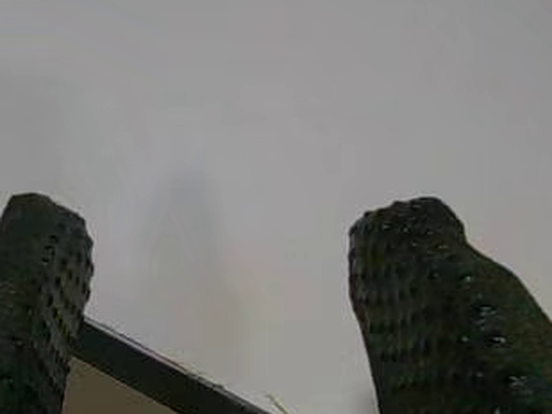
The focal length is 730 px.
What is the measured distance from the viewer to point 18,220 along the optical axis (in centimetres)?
8.6

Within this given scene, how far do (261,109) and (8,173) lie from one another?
7.8 centimetres

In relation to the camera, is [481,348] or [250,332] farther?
[250,332]

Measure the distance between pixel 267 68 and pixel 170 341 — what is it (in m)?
0.11

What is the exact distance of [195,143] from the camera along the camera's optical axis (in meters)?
0.20

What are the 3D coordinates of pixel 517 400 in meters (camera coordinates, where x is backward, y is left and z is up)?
(-0.067, -0.020, -0.017)

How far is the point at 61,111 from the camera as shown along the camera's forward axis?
197 millimetres

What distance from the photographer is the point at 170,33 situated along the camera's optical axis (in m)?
0.24

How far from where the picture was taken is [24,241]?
8.0 centimetres

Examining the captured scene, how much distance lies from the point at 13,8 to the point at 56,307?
0.18 m

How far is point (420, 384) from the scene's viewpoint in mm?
83

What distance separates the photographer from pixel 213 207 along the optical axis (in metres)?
0.18

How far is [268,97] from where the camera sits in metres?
0.22

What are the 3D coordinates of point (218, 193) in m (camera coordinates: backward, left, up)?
(-0.187, 0.015, 0.003)

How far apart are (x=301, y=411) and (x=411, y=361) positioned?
65mm

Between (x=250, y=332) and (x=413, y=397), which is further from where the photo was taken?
(x=250, y=332)

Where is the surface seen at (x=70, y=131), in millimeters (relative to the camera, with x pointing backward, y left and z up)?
(-192, 57, 21)

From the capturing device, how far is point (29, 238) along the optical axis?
81 mm

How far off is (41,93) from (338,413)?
12.0 cm
